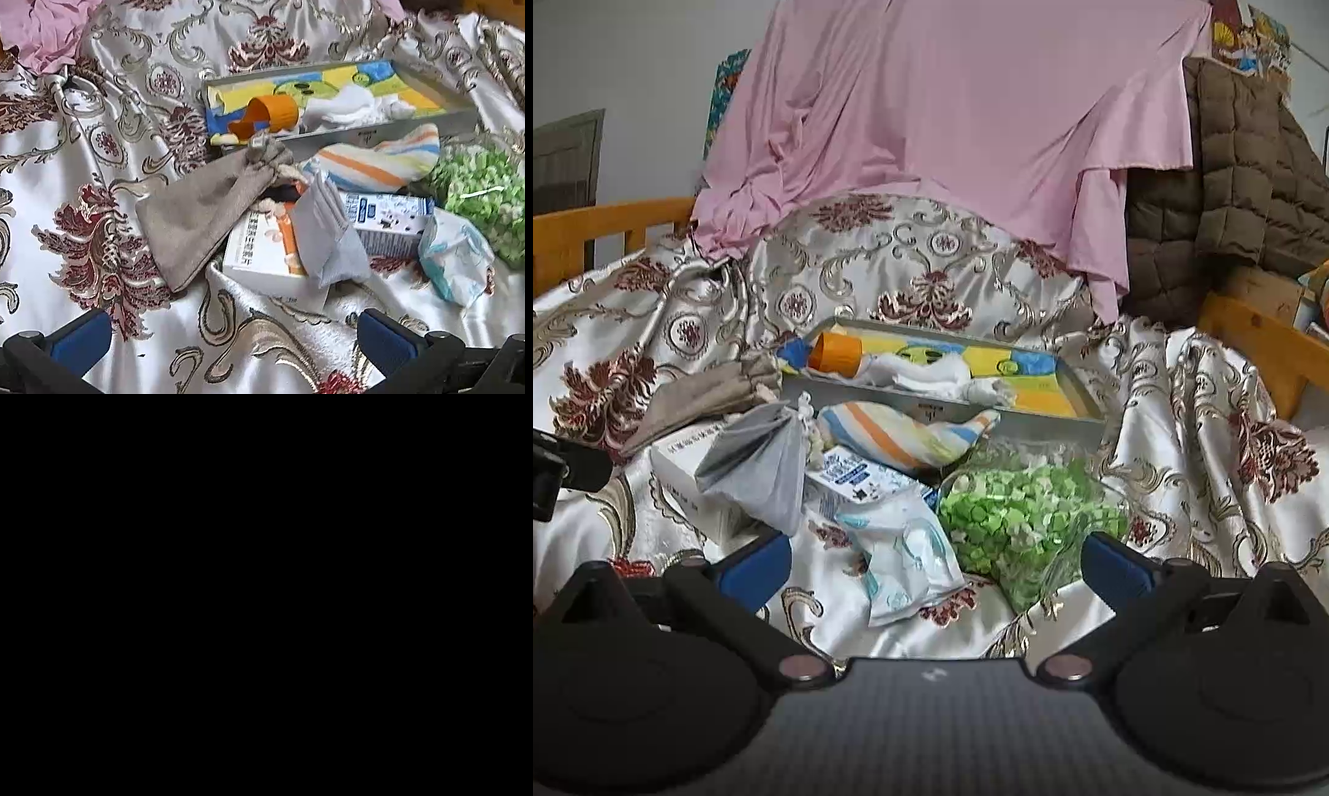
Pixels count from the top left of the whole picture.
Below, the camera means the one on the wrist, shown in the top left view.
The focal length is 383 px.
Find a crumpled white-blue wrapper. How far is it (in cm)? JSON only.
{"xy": [456, 257], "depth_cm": 26.2}
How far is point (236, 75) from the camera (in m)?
0.597
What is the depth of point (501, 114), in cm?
44.1
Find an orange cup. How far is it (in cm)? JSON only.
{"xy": [273, 114], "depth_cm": 39.3}
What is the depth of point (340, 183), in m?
0.356
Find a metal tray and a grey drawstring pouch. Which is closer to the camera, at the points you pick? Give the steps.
Metal tray: pixel (398, 124), depth ≈ 41.3 cm
Grey drawstring pouch: pixel (202, 205), depth ≈ 30.5 cm
Comparison: 30.5 < 41.3
Answer: grey drawstring pouch
